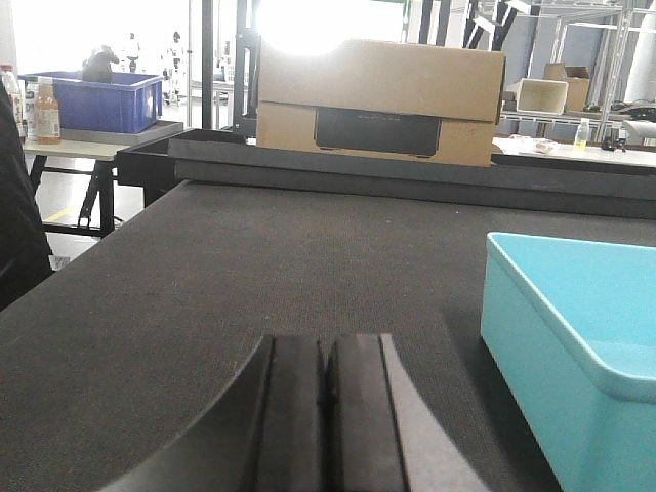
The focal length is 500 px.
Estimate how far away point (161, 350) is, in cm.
42.1
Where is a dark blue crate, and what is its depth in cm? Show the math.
Position in the image: (98, 103)
Edge pixels: (91, 131), (92, 82)
Size in pixels = sqrt((92 - 91)^2 + (131 - 82)^2) = 49 px
Physical size: about 13.6 cm
Depth = focal length * physical size / size in pixels = 500 * 13.6 / 49 = 138.8 cm
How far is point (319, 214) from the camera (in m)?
0.836
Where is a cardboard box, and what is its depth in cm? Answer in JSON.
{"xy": [379, 96], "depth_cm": 94.6}
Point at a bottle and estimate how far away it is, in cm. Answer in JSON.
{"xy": [44, 107], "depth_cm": 136.8}
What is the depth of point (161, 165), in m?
1.319
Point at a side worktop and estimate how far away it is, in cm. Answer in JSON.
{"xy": [72, 147], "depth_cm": 139.6}
